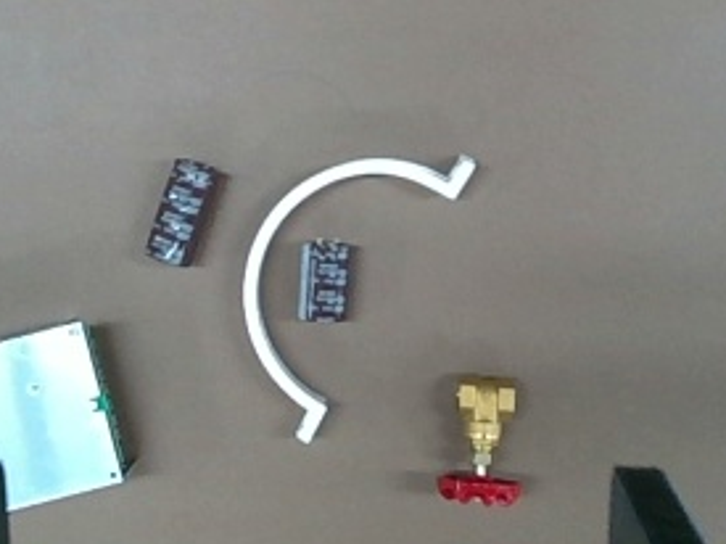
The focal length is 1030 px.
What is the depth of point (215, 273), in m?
0.641
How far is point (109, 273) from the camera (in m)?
0.640
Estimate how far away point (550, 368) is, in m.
0.645
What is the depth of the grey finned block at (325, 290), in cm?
61.5
